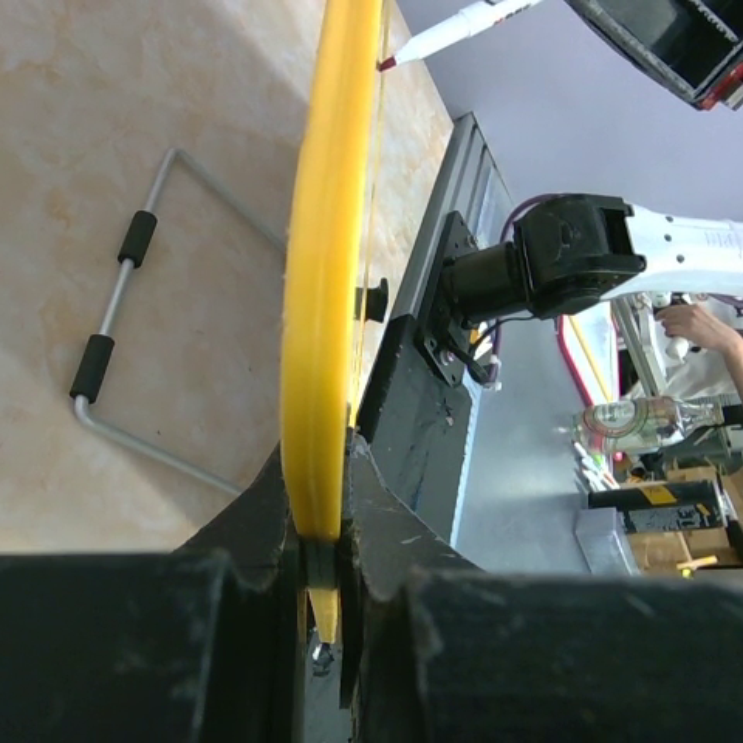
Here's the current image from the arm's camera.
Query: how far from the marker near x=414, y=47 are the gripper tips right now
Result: 15.9 cm away.
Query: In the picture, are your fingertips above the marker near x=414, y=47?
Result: No.
